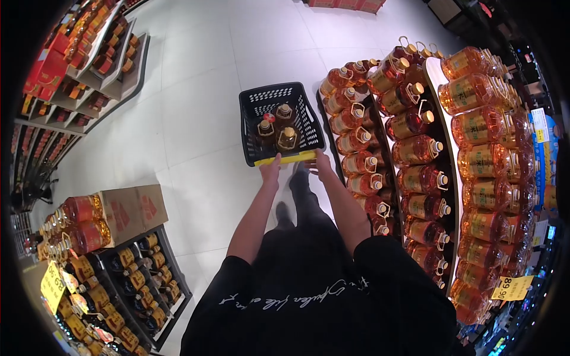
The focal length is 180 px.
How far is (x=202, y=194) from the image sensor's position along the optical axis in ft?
4.735

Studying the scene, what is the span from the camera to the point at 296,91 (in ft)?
3.404

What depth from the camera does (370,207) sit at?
46.68 inches

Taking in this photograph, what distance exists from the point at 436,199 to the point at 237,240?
101.3 centimetres

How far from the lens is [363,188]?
118.5 cm

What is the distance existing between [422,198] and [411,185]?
0.110 meters

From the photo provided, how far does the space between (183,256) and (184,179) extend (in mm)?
716

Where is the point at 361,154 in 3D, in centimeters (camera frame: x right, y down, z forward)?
(49.2, -18.4, 118.5)

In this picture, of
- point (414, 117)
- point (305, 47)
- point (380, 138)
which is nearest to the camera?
point (414, 117)

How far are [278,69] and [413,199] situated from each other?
1599 mm

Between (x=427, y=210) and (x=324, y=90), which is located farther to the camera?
(x=324, y=90)

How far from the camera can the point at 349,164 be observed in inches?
50.23

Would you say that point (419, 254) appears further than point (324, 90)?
No

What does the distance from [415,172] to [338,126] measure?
0.650m

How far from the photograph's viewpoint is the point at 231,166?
1434 mm

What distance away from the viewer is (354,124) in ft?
3.771

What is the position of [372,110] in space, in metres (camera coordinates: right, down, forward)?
(0.586, -0.499, 1.148)

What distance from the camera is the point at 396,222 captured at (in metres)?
1.268

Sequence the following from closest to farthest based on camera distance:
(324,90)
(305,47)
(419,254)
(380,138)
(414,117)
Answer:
(414,117)
(419,254)
(380,138)
(324,90)
(305,47)

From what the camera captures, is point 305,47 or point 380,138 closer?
point 380,138

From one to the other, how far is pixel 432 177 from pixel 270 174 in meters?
0.868

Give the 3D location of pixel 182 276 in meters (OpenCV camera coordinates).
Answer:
(-1.030, 0.921, 1.370)

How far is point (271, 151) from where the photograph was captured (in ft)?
4.670
